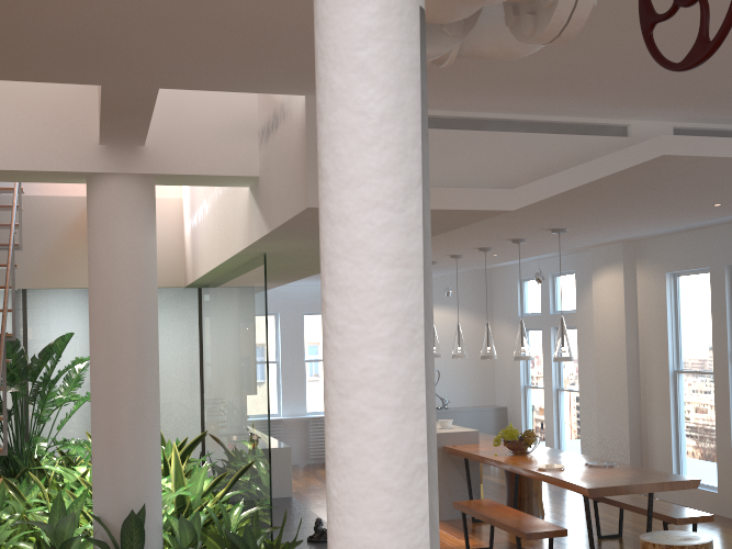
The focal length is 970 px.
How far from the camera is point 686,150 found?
4316 millimetres

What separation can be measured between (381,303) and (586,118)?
3.68 meters

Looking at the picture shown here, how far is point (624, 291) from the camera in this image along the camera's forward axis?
33.9 ft

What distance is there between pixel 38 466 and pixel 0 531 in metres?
1.70

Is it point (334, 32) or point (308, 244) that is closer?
point (334, 32)

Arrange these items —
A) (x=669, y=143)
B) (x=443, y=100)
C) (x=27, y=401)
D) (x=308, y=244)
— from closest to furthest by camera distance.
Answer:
(x=443, y=100) < (x=669, y=143) < (x=308, y=244) < (x=27, y=401)

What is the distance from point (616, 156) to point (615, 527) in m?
5.25

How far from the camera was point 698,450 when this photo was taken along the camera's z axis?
9359mm

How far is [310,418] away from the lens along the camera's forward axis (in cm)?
1377

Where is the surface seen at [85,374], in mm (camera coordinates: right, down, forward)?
(-2298, 826, 8069)

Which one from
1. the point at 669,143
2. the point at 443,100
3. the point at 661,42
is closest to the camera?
the point at 661,42

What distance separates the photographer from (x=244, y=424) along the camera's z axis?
21.5ft

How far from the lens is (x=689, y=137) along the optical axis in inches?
170

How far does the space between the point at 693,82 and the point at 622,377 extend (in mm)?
7001

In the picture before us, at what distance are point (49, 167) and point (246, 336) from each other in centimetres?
208

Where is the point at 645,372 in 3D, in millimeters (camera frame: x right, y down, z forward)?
(2962, 1038, 10143)

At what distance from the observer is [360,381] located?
87 centimetres

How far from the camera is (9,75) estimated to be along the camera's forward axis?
3509 millimetres

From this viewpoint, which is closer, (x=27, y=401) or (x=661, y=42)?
(x=661, y=42)

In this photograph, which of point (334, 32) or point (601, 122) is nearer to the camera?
point (334, 32)

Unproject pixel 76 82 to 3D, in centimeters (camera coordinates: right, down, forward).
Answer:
(-105, -69, 362)

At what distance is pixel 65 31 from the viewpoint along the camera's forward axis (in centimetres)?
304

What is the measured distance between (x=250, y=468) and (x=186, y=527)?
144 cm
